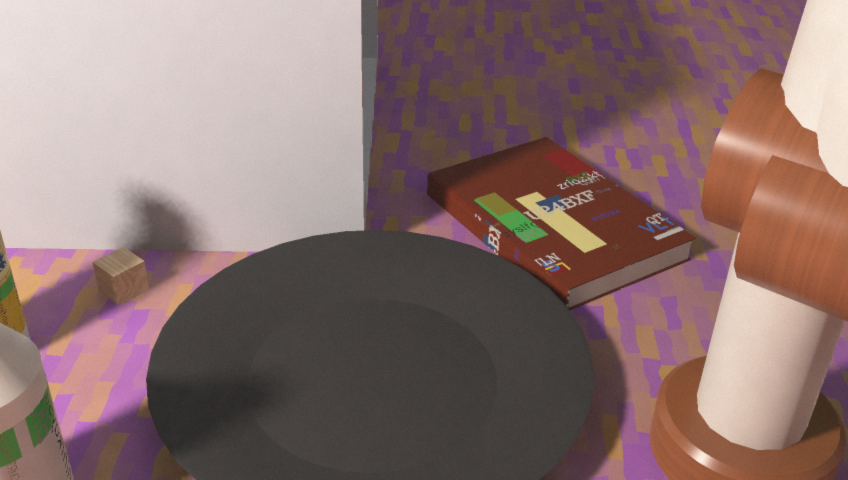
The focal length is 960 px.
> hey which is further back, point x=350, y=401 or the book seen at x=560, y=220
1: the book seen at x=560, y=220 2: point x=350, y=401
1
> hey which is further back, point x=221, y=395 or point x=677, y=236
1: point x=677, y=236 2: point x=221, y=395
1
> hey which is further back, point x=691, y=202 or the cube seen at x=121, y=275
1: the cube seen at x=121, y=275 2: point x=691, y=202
2
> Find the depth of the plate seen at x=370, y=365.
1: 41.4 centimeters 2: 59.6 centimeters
2
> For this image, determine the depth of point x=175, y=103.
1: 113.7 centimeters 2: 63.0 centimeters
2
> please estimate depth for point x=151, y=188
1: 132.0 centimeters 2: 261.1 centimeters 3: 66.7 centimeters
3
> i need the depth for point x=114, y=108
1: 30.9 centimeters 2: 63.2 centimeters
2
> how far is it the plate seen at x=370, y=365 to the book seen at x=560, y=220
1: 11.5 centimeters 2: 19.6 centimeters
2
